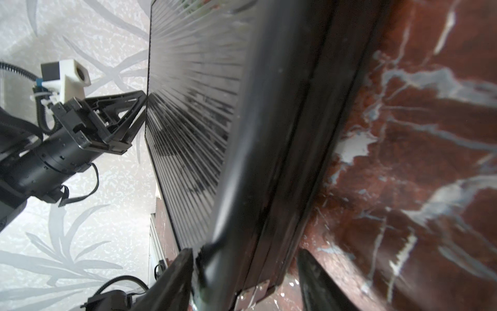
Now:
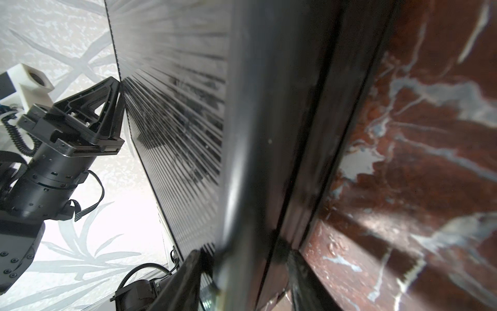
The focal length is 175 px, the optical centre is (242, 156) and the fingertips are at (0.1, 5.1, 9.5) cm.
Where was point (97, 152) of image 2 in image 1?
[105, 149]
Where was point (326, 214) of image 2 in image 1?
[322, 201]
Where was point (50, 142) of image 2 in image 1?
[72, 131]
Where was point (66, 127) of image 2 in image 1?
[88, 121]
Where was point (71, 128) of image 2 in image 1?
[92, 123]
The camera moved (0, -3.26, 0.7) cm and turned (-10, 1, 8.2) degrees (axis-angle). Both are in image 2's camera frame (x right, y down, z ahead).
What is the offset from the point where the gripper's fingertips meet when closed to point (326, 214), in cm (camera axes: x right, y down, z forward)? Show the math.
Match in image 1: (322, 201)
Lens distortion: small
With the camera's turn undone = (322, 201) rotated by (10, -1, -8.2) degrees = (320, 158)
Shift in y = 158 − 214 = -56 px
Pixels from centre = 158 − 156 = 2 px
Depth = (focal length × move down − pixels from centre × move ahead) / shift = (175 × (-3.26) − 2 × 0.7) / (-56) = (-570.5 − 1.4) / (-56) = -571.9 / (-56) = 10.2 cm
Right of the camera ≈ 4.9 cm
Down from the camera ≈ 3.2 cm
From the fingertips = (right, down, depth) − fingertips = (4.9, 3.2, 10.2) − (0.1, 5.1, 9.5) = (4.8, -1.9, 0.7) cm
Between the fingers? no
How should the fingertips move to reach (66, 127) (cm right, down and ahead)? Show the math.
Match in image 1: (88, 121)
Lens distortion: small, but non-square pixels can throw off triangulation
Estimated depth ≈ 21.6 cm
Right of the camera ≈ -21.8 cm
Down from the camera ≈ -3.4 cm
From the fingertips = (right, down, depth) − fingertips = (-21.8, -3.4, 21.6) − (0.1, 5.1, 9.5) = (-21.9, -8.5, 12.1) cm
Between the fingers? no
